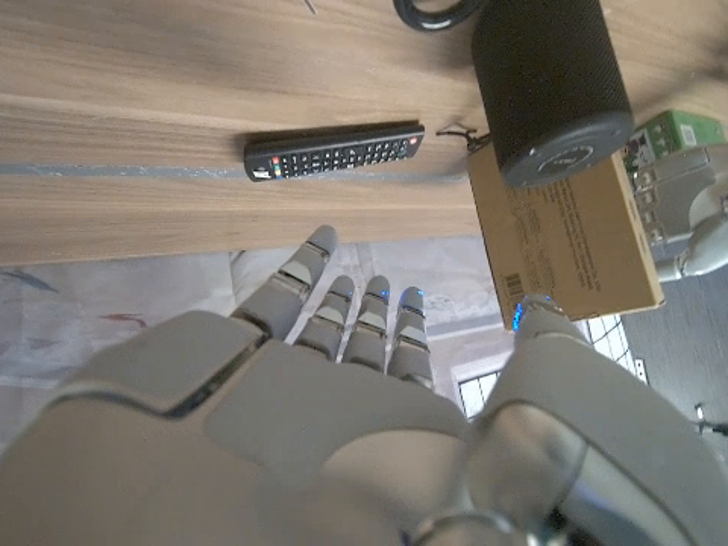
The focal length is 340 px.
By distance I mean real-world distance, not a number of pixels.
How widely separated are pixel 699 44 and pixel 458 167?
245 millimetres

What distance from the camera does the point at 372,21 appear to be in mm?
219

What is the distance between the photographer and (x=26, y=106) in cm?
23.8

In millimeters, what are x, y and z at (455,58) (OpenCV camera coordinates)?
(72, -152, 260)

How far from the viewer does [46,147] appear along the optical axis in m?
0.277

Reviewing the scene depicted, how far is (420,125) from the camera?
33.6cm

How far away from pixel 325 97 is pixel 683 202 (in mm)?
395

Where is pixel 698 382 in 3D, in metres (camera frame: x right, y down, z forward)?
(1.750, 0.530, 1.629)

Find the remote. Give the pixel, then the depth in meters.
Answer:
(335, 152), 0.316 meters

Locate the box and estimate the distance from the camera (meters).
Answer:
(571, 235), 0.326 meters

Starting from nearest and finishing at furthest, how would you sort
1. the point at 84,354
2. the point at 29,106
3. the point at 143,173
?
the point at 29,106 → the point at 143,173 → the point at 84,354

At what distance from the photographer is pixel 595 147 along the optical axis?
0.205 m

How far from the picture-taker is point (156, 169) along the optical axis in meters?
0.329

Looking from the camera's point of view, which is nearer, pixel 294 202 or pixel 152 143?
pixel 152 143

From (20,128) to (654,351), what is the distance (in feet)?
8.186

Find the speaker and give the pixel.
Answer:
[548,84]

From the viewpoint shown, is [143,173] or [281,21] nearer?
[281,21]

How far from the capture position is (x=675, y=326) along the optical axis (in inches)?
66.78

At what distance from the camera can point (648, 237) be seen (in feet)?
1.256

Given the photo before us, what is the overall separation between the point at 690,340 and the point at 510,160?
2193 mm
